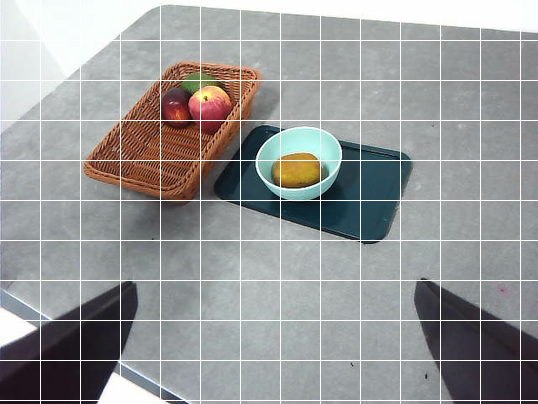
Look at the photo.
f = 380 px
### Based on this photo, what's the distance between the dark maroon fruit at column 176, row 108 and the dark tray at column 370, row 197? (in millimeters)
Roughly 354mm.

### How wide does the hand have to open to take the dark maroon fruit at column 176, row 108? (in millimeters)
It's about 50mm across.

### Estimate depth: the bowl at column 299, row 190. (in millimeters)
Estimated at 494mm.

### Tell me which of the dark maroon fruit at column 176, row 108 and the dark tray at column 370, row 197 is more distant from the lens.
Farther: the dark maroon fruit

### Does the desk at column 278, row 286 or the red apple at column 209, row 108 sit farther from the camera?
The red apple is the more distant one.

